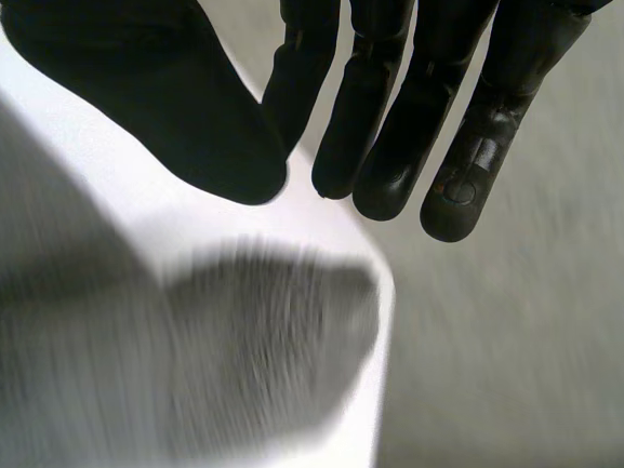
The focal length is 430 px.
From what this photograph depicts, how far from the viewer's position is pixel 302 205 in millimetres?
538

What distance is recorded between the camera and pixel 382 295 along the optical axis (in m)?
0.607

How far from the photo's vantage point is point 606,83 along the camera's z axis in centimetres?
55.4

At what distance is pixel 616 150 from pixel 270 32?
520mm

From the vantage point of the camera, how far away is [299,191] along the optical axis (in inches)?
21.79

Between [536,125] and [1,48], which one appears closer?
[1,48]

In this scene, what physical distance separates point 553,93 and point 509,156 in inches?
3.88

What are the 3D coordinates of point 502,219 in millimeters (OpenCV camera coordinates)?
(293, -22, 650)

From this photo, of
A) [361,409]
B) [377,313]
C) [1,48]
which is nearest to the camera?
[1,48]

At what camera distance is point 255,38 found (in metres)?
0.633

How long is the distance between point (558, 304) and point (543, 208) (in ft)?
0.546

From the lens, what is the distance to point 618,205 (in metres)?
0.605

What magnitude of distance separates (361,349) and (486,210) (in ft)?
1.061

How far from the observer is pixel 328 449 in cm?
34.2

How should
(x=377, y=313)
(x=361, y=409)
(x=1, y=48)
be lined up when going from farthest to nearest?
(x=377, y=313) → (x=361, y=409) → (x=1, y=48)

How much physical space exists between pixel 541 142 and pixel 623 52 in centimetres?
14.2

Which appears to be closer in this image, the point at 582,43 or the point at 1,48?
the point at 1,48

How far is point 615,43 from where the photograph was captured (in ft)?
1.755

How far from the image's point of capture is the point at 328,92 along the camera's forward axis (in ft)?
2.099

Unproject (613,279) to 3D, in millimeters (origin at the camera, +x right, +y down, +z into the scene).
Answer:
(463, 70, 641)

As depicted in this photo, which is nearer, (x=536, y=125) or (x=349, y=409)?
(x=349, y=409)

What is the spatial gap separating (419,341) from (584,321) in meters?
0.267

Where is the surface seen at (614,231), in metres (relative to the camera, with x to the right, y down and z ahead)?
(0.448, -0.003, 0.618)
